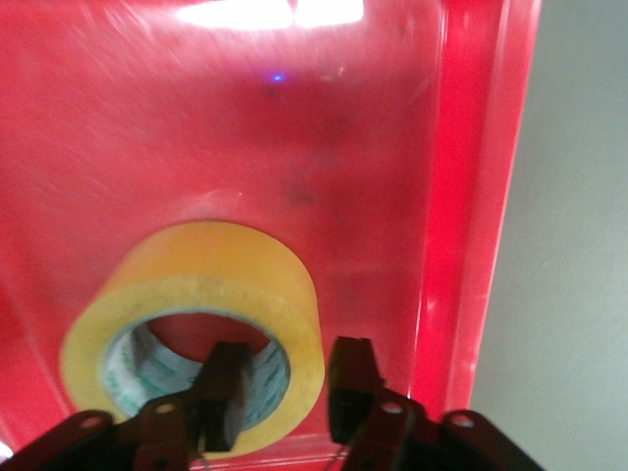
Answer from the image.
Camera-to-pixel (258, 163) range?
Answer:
approximately 17.4 cm
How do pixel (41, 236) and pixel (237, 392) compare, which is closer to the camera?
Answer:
pixel (237, 392)
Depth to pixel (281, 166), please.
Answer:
approximately 17.6 cm
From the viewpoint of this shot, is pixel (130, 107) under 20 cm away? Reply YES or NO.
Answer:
YES
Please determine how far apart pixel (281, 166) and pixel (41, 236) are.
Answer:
approximately 12.1 cm
